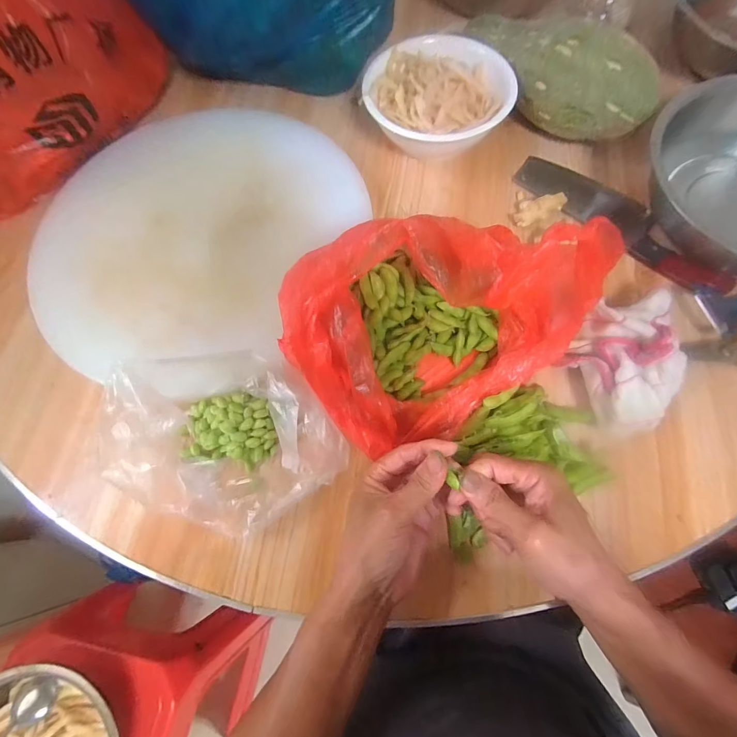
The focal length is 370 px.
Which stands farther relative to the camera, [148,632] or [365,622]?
[148,632]

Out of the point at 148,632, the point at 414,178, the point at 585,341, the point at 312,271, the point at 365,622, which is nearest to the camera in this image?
the point at 365,622

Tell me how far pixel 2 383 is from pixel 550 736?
27.44 inches

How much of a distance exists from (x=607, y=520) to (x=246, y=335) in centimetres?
42.7

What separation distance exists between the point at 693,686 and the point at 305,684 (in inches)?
10.82

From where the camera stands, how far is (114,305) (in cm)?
41.5

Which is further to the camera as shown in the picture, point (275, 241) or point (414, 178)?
point (414, 178)

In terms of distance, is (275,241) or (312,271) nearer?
(312,271)

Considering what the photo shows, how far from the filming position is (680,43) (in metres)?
0.539

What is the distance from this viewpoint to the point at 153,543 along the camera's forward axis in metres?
0.366

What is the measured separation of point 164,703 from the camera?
57.0 centimetres

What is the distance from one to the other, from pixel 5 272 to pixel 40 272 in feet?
0.358

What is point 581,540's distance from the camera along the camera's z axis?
0.829 feet

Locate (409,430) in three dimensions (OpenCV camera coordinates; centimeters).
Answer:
(4.1, 6.3, 36.8)

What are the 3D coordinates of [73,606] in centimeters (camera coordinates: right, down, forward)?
(-50.1, 40.4, 62.0)

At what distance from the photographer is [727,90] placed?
42.7 centimetres

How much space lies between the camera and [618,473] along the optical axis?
0.366 metres

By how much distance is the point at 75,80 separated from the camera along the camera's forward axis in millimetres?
419

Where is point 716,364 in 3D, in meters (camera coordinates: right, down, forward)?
(0.381, -0.005, 0.400)

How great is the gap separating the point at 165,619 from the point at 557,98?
108.2 centimetres

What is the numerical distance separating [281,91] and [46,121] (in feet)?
1.037

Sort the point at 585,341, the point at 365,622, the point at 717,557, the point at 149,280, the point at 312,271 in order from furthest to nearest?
the point at 717,557
the point at 149,280
the point at 585,341
the point at 312,271
the point at 365,622

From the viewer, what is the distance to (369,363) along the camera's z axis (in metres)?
0.344
